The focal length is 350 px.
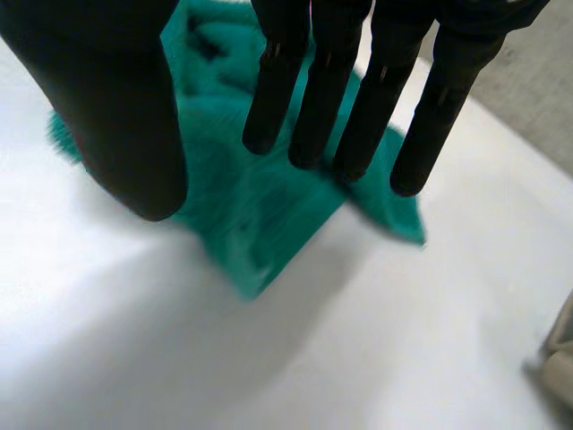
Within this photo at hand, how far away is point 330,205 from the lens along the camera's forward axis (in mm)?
239

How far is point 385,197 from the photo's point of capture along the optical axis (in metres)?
0.25

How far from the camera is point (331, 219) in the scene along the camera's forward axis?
227 mm

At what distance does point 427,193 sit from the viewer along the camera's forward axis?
305 mm

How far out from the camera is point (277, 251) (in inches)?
7.83

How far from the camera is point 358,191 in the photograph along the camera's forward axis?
0.830 feet

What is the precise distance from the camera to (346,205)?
0.24 metres

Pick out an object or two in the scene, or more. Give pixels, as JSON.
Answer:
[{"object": "towel", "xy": [260, 206]}]

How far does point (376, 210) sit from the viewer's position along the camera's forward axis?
0.823ft

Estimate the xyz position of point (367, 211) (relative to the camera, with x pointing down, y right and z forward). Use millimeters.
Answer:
(0, 60, 250)
